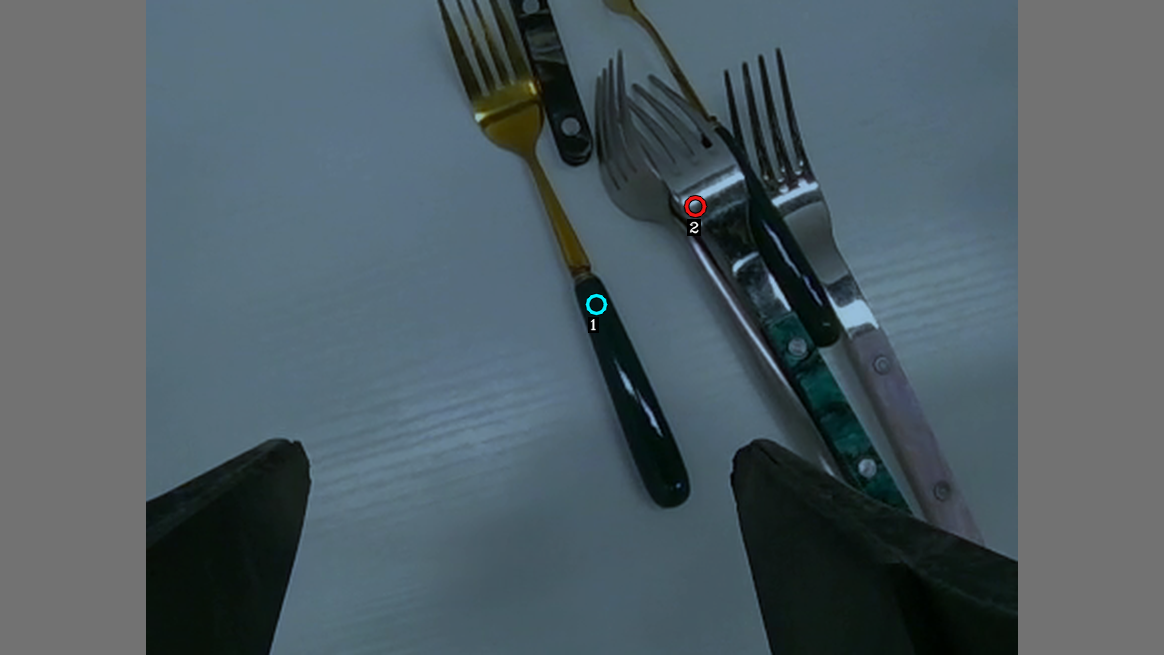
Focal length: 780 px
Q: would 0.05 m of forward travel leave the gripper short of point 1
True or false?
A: true
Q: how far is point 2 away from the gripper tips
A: 0.142 m
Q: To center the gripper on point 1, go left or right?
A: right
